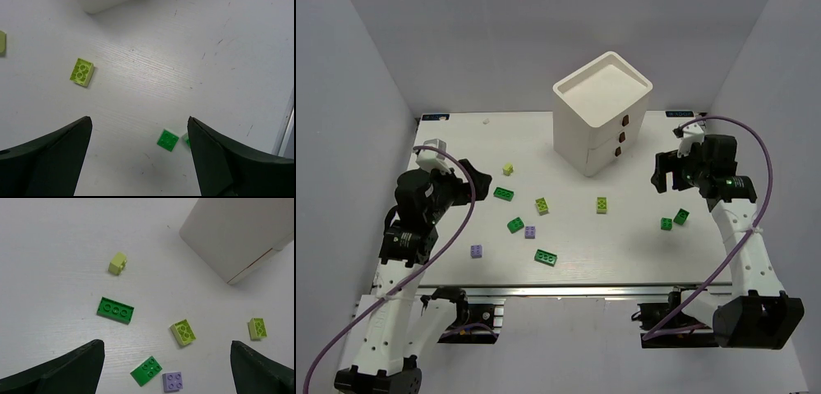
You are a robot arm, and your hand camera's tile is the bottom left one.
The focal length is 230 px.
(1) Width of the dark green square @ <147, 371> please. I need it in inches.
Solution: About 1.2 in
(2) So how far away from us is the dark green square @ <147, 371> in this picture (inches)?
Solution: About 16.0 in
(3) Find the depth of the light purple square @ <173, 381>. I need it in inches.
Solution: About 16.5 in
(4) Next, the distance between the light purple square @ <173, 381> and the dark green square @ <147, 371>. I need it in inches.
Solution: About 2.1 in
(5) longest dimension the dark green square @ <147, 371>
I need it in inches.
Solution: About 2.0 in
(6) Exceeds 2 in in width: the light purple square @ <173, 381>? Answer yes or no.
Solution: No
